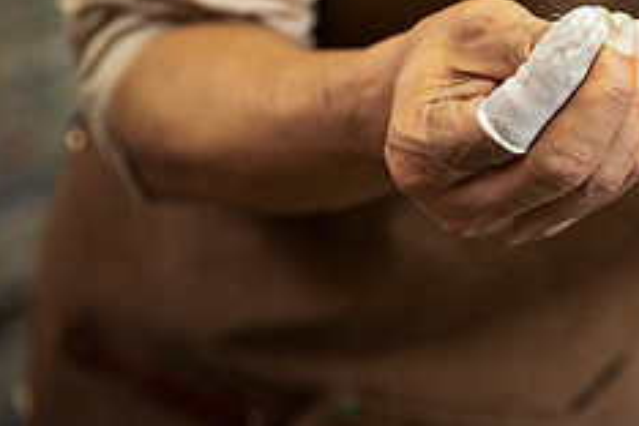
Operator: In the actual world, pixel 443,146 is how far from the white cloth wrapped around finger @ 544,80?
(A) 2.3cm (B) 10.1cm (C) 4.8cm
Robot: (C)
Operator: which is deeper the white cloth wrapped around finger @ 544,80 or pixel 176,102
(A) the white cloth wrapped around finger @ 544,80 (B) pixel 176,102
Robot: (B)
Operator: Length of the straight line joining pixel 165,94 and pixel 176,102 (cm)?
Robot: 0.8cm
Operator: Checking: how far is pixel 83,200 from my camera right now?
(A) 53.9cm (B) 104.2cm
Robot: (B)
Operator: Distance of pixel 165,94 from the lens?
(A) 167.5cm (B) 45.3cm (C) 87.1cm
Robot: (C)
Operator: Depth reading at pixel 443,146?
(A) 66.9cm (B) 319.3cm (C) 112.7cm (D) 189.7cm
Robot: (A)
